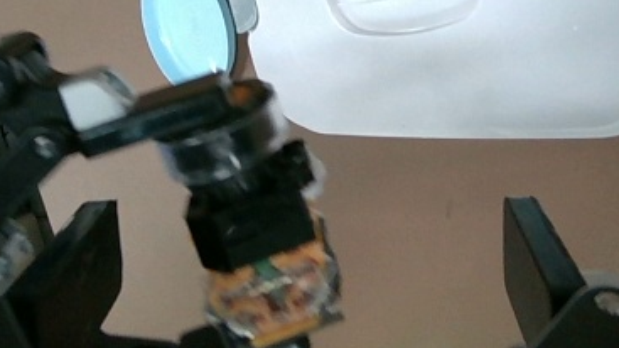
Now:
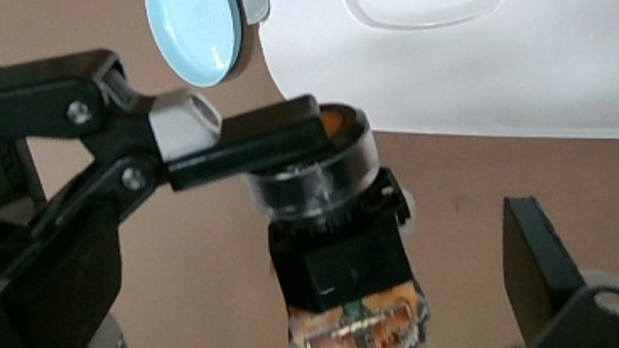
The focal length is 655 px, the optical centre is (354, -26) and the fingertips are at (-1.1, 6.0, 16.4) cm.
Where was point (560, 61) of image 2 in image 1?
[534, 63]
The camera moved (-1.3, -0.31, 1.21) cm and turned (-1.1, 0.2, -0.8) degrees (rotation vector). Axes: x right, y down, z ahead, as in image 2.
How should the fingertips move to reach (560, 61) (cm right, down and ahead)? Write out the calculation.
In image 1: (534, 63)
Lens distortion: small
With the camera's turn undone = (534, 63) rotated by (1.1, -0.2, 0.8) degrees = (530, 53)
Disparity in x = 530 - 560 = -30 px
Pixels from centre = 530 - 354 = 176 px
Depth = (focal length × move right - pixels from centre × move ahead) / disparity = (655 × (-1.3) - 176 × 1.21) / (-30) = (-851.5 - 212.96) / (-30) = -1064.46 / (-30) = 35.5 cm
Right of the camera = (x - centre x) × depth / focal length = (560 - 354) × 35.5 / 655 = 11.2 cm
Down from the camera = (y - centre y) × depth / focal length = (61 - (-26)) × 35.5 / 655 = 4.7 cm
From the fingertips = (right, down, depth) - fingertips = (11.2, 4.7, 35.5) - (-1.1, 6.0, 16.4) = (12.3, -1.3, 19.1) cm
If I closed now, would that point be between the fingertips? no
